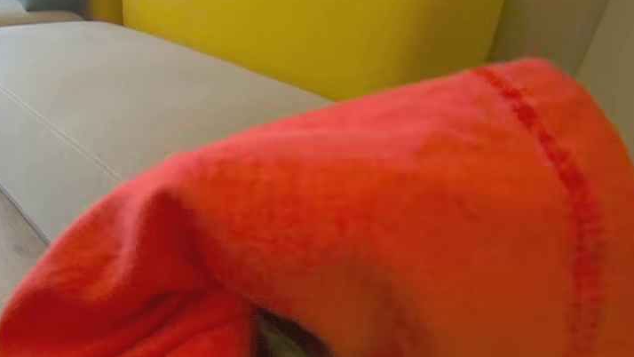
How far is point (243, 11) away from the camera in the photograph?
3.153ft

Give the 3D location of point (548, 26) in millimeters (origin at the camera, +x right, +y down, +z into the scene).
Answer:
(430, -285, 893)

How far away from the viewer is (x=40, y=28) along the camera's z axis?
102.9 centimetres

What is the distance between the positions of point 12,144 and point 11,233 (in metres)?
0.27

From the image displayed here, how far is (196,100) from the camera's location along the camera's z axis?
70.1 cm

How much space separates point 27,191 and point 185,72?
1.218ft

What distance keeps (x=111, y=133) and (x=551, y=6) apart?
81.7 centimetres

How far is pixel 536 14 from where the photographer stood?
899mm

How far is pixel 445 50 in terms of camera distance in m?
0.80

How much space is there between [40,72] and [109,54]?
0.491 feet

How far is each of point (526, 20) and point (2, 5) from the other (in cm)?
141.5

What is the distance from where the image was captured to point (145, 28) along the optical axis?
4.043 ft

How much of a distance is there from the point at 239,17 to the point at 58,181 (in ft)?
1.79

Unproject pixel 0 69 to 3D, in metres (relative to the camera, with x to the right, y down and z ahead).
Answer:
(-0.633, -0.221, 0.798)

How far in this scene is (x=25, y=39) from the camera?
3.067 feet

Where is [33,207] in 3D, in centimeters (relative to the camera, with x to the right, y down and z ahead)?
(-52.9, 5.5, 75.2)

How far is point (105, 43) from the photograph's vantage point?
0.93 m

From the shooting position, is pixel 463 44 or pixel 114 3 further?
pixel 114 3

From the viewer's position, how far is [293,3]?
34.36 inches
